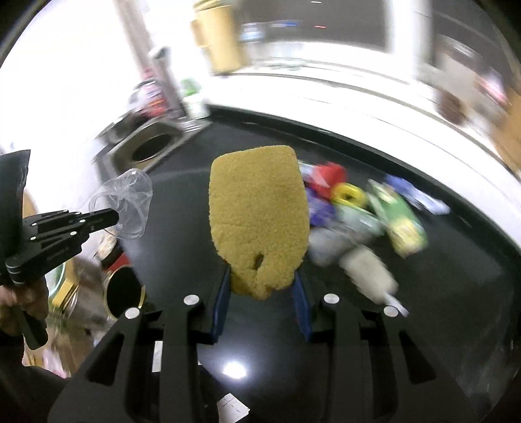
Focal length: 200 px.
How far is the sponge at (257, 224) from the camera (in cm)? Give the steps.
Real size ≈ 5.6 cm
Edge pixels: (210, 231), (308, 217)
Size in the image = √((308 - 210)² + (231 - 217)²) = 99 px
Depth = focal length × real size / size in the image = 200 × 5.6 / 99 = 11.3 cm
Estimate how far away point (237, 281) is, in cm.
10.5
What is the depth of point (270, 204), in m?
0.111
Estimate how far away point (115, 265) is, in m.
0.986
